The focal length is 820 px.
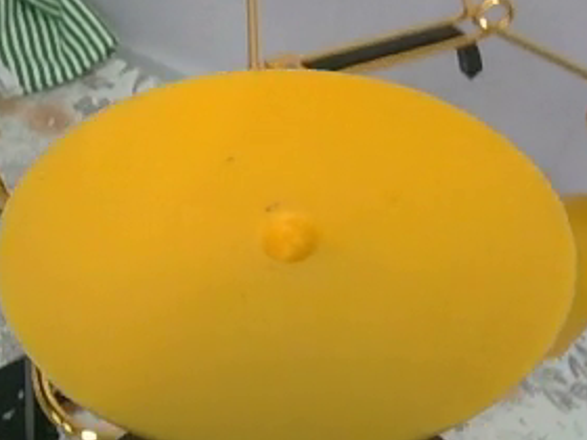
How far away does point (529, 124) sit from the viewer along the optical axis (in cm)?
70.9

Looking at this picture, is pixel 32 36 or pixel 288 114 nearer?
pixel 288 114

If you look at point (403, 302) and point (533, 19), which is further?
point (533, 19)

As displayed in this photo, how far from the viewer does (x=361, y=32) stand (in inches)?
27.90

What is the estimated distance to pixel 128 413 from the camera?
8.4 centimetres

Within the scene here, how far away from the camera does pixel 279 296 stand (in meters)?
0.095

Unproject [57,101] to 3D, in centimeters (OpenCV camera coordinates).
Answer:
(-20.9, -10.5, 72.9)

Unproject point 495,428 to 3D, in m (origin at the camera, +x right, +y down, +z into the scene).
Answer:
(0.151, 0.156, 0.609)

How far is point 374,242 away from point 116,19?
0.749 metres

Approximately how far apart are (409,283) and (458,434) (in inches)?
20.96

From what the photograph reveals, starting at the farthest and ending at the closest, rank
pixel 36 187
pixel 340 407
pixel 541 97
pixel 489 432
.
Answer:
pixel 541 97
pixel 489 432
pixel 36 187
pixel 340 407

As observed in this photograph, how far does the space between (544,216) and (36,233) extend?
0.065m

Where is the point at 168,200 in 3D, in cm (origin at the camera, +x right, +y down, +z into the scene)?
(-1.6, -0.3, 10.7)

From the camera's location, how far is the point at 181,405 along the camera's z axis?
8.4cm

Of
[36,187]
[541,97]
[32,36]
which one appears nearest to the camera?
[36,187]

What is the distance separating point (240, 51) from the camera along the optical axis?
77.1 cm

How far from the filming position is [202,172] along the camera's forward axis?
11.2 cm

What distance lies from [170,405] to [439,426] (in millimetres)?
28

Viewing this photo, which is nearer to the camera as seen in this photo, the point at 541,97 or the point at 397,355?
the point at 397,355

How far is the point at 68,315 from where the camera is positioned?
0.093 metres

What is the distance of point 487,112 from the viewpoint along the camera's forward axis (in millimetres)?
716

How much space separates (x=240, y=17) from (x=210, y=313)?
0.681m

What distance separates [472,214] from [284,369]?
0.115 feet
